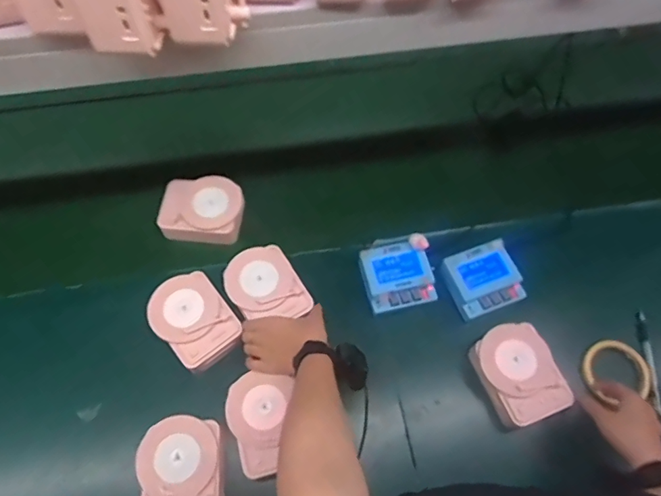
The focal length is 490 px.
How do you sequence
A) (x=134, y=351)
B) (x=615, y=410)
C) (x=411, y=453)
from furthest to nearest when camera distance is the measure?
1. (x=134, y=351)
2. (x=411, y=453)
3. (x=615, y=410)

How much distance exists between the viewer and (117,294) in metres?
0.890

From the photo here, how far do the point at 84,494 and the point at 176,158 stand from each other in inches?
24.32

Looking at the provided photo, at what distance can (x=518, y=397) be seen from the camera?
662mm

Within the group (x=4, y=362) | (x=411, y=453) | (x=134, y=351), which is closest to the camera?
(x=411, y=453)

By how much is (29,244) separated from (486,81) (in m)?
0.820

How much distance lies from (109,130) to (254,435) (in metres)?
0.595

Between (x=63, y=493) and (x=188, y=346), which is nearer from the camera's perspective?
(x=188, y=346)

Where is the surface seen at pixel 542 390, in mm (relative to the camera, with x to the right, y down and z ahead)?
(290, 196, 666)

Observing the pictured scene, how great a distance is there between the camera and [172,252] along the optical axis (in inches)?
36.65

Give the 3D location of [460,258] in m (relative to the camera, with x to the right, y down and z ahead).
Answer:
(0.203, 0.016, 0.761)

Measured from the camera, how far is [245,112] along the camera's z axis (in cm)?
86.5

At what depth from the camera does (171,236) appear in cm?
80.6

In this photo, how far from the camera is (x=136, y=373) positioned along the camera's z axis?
89.3 centimetres

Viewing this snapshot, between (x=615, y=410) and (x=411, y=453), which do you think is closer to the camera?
(x=615, y=410)

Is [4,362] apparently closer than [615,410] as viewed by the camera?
No

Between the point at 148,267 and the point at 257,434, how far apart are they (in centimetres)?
42.7

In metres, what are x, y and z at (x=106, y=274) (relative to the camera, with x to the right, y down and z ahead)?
(-0.408, 0.049, 0.886)

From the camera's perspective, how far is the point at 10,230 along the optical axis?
816mm

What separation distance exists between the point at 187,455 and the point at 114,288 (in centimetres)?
38.7

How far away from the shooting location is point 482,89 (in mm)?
827

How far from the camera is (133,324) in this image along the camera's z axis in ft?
2.943

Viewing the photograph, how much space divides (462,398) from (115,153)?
0.734 meters
